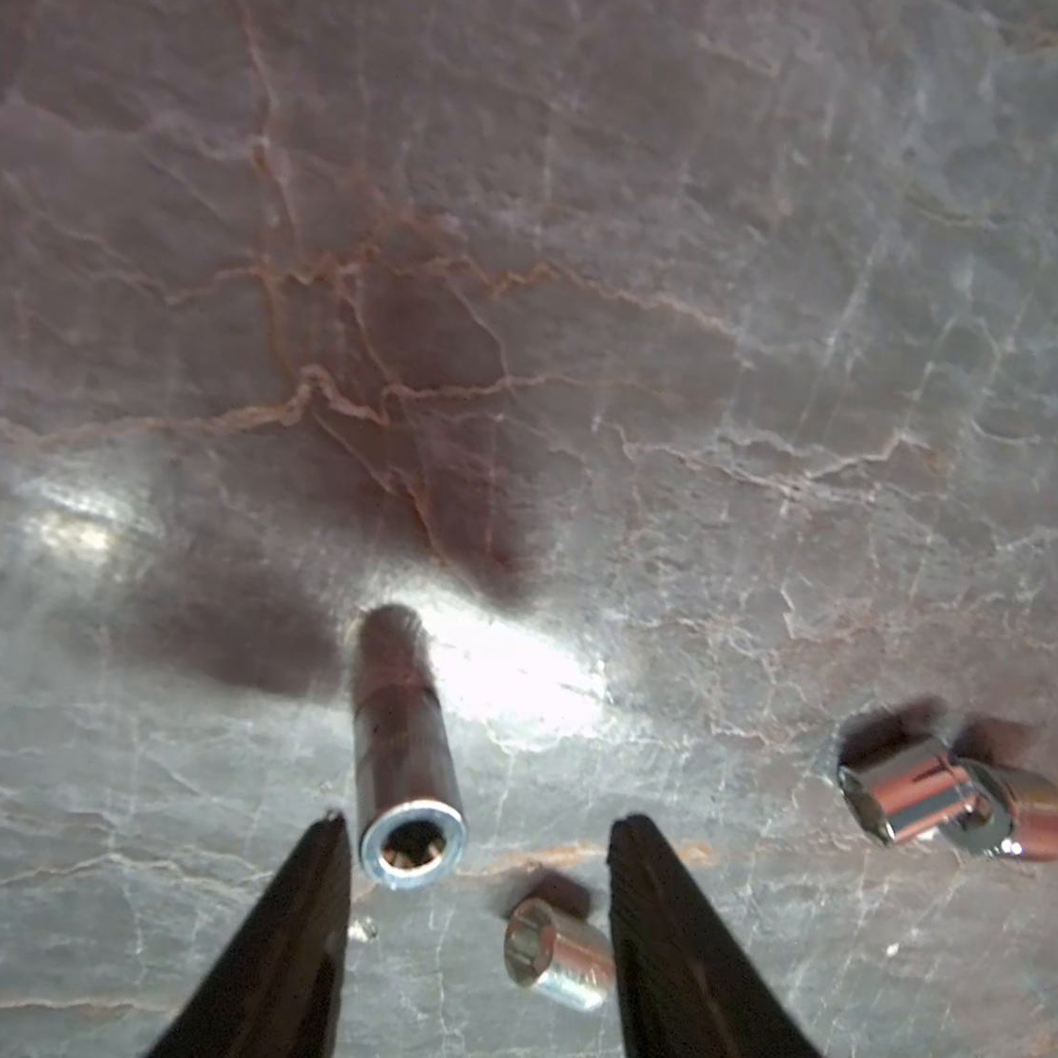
Q: To pick up the long silver socket at (407, 789), how wide is it across (cm)? Number only.
A: 1.6
Q: Which is nearer in depth, the short socket at (910, 789) or the long silver socket at (407, 789)?
A: long silver socket
Q: Checking: how far is the long silver socket at (407, 789) from the short socket at (910, 789) (cm)? Number only.
A: 11.3
Q: Length of the short socket at (910, 789) (cm)? Number only.
A: 2.4
